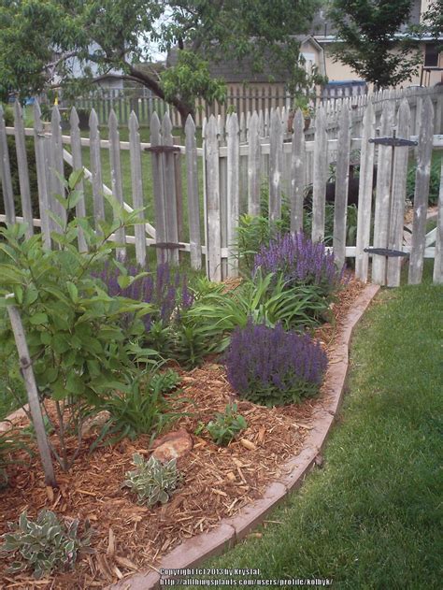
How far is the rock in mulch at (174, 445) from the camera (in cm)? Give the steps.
Edge pixels: (152, 456), (189, 433)
True size ≈ 21.0 cm
Apparent size = √((189 - 152)² + (456 - 433)²) = 44 px
Focal length ≈ 690 px
Depth = focal length · true size / apparent size = 690 · 21.0 / 44 = 329.3 cm
